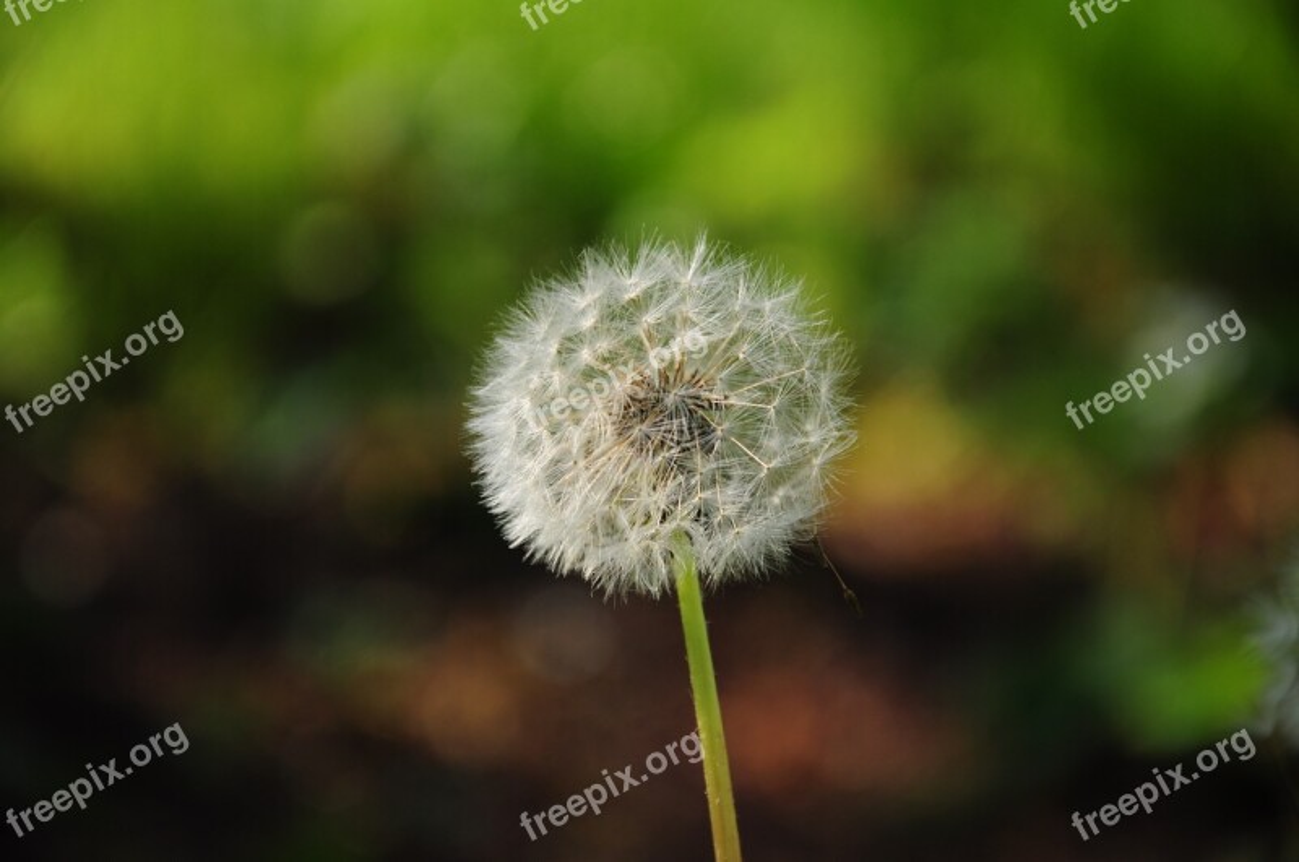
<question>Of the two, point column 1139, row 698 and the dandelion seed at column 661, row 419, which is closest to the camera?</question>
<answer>The dandelion seed at column 661, row 419.</answer>
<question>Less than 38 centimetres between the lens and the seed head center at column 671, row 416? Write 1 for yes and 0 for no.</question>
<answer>1</answer>
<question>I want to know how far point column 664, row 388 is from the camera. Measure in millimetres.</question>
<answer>219 millimetres.</answer>
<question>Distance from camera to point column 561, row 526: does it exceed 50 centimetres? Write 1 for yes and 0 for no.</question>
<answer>0</answer>
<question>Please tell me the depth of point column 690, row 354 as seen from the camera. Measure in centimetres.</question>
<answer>22.2 centimetres.</answer>
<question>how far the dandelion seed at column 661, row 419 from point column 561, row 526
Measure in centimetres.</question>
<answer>1.7 centimetres.</answer>
